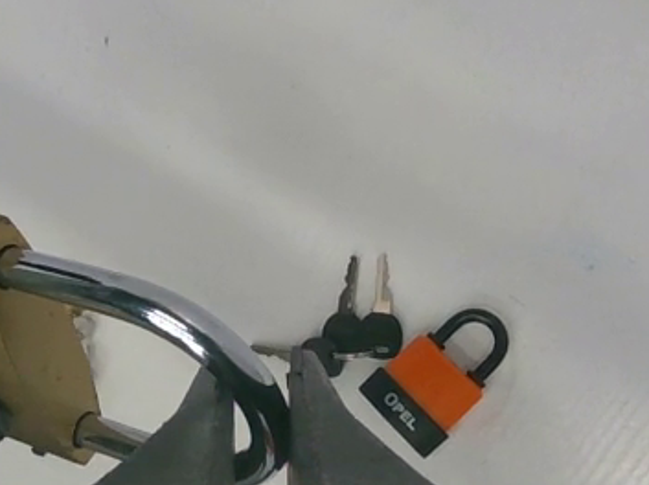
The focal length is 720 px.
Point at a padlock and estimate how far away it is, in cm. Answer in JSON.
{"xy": [423, 392], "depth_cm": 33.8}
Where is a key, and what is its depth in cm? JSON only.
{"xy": [383, 331], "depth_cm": 36.3}
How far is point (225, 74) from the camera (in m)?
0.423
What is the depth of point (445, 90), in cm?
37.6
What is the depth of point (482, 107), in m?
0.368
